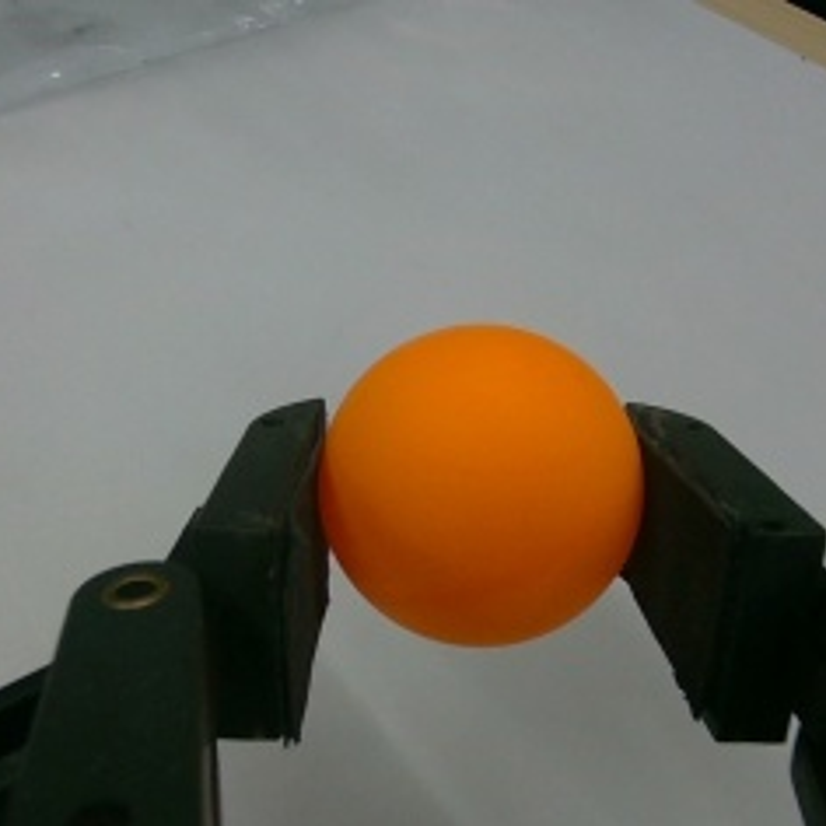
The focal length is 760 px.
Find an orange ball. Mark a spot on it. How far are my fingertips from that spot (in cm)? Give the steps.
Where the fingertips would meet: at (471, 462), depth ≈ 11.2 cm
Orange ball: at (481, 481), depth ≈ 7.4 cm
Forward = object depth - fingertip depth = 7.4 - 11.2 = -3.8 cm
Right of the fingertips ≈ -0.2 cm
Down from the fingertips ≈ 0.0 cm
Distance = √(forward² + right² + down²) = √((-3.8)² + (-0.2)² + 0.0²) = 3.8 cm
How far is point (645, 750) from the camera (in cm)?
15.7
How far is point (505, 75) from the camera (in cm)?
31.1
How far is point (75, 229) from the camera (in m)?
0.233
